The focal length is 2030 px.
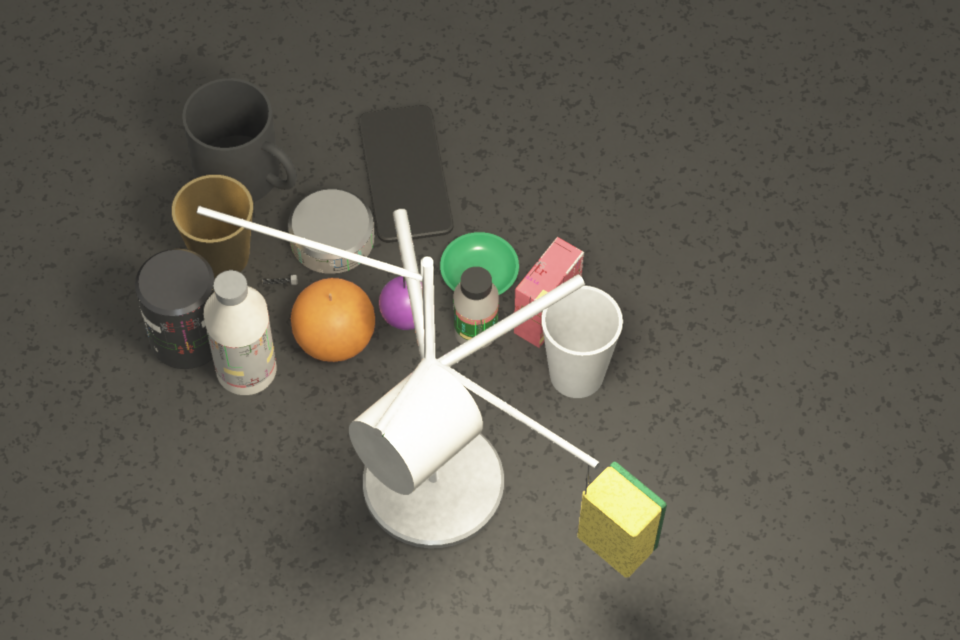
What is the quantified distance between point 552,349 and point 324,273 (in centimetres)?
27.4

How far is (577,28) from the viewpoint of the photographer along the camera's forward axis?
7.190ft

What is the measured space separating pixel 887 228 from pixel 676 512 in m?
0.393

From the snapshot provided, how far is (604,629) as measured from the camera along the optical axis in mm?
1842

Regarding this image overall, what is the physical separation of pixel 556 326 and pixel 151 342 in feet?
1.283

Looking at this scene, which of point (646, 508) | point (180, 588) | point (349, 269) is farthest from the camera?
point (349, 269)

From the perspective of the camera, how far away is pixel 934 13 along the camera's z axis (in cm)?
220.5

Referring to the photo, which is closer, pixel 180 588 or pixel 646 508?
pixel 646 508

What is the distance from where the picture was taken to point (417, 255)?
2.044 metres

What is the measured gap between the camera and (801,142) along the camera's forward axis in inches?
83.35

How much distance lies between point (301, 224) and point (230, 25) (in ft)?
0.969

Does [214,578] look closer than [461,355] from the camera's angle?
No

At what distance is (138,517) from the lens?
1896 millimetres

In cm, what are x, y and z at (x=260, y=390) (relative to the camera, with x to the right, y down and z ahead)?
(-21.2, 6.8, 196.3)

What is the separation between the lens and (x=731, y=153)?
211.0 centimetres

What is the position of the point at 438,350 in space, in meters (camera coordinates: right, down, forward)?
(-0.041, 0.030, 1.988)

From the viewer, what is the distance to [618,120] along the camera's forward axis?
2130mm
